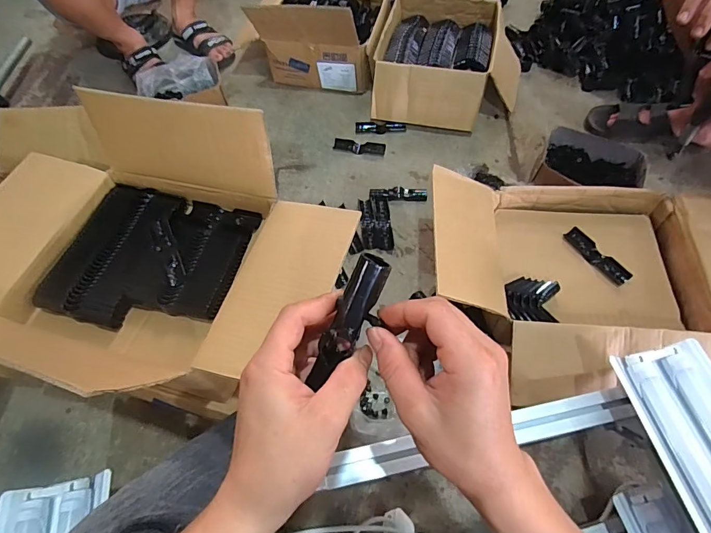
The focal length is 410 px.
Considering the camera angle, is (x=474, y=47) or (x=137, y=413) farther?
(x=474, y=47)

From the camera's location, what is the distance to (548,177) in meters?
0.86

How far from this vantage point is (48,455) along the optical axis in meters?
0.72

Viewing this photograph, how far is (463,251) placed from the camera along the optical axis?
67.5 centimetres

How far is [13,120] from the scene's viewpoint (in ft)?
2.62

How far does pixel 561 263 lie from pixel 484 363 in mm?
596

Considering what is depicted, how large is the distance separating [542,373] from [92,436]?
0.76 m

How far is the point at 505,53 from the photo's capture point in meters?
1.05

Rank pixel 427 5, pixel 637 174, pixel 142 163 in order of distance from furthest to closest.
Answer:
pixel 427 5, pixel 637 174, pixel 142 163

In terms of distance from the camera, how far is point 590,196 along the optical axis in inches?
31.45

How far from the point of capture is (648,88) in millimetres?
1058

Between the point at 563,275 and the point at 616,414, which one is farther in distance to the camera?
the point at 563,275

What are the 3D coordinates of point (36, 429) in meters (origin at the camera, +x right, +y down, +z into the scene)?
(-0.559, 0.285, 0.748)

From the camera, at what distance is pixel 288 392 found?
25.6 centimetres

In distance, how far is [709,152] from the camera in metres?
0.98

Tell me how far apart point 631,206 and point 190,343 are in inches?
32.67

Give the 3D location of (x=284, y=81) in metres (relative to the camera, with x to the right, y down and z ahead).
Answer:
(-0.200, -0.525, 1.150)

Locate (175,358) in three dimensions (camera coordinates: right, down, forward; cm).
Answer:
(-24.9, 12.6, 58.1)

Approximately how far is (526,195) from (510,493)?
663mm

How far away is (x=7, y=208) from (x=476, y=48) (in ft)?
3.61

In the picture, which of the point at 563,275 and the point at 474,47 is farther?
the point at 474,47

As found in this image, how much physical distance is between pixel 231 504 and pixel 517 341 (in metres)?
0.52

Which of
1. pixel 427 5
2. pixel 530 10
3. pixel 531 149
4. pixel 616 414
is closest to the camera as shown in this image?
pixel 616 414
